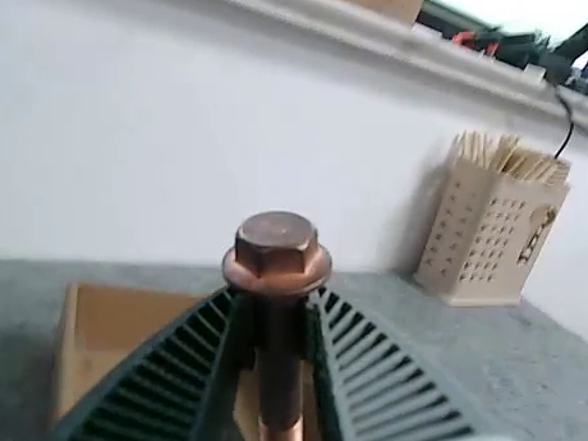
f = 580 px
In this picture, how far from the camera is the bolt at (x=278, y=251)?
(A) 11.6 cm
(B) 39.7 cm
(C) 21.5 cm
A

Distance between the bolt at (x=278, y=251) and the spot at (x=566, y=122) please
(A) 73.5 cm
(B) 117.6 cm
A

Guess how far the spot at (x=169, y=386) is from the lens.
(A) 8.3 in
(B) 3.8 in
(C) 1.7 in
B

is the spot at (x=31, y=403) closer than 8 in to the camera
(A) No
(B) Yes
A

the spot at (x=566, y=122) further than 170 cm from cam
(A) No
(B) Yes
A

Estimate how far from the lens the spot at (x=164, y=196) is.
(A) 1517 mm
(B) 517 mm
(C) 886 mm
B

